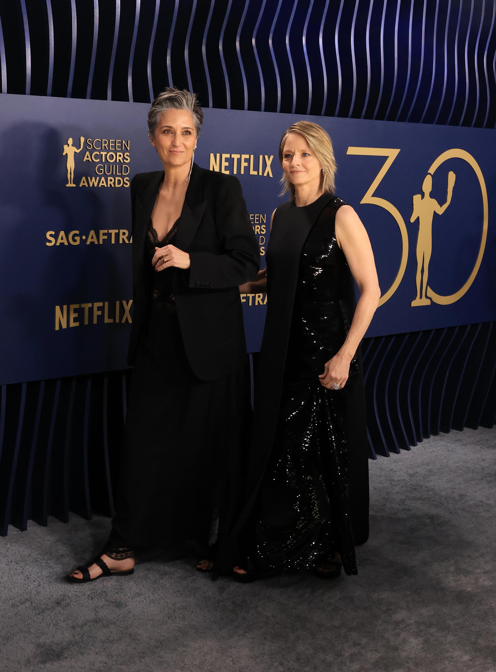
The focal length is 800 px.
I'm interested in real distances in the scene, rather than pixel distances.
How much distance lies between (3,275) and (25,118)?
2.10 ft

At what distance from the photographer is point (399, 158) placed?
459cm

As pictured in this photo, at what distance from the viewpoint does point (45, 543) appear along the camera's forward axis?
11.7ft

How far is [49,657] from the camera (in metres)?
2.69

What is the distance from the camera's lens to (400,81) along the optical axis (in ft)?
15.4

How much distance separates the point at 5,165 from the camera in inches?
127

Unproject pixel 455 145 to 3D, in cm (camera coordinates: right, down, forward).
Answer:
(127, -117, 489)

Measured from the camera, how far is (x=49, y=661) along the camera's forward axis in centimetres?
267

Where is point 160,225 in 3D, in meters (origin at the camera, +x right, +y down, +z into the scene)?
(-0.34, -0.43, 3.09)

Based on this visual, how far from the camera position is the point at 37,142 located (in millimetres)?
3275

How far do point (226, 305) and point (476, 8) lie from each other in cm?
309

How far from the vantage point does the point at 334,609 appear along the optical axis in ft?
10.0

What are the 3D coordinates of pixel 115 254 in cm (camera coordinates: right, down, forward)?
(-59, -36, 360)

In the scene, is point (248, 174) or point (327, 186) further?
point (248, 174)

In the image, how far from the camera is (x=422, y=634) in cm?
291

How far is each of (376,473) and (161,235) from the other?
7.17 feet

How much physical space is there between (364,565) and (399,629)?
509mm

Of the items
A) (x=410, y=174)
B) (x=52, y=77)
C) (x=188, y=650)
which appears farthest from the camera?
(x=410, y=174)

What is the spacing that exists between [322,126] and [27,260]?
1.75m

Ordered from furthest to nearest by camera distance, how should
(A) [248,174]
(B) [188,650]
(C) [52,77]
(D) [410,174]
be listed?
(D) [410,174] > (A) [248,174] > (C) [52,77] > (B) [188,650]

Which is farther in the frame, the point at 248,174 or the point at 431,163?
the point at 431,163

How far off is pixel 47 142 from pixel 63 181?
174 millimetres
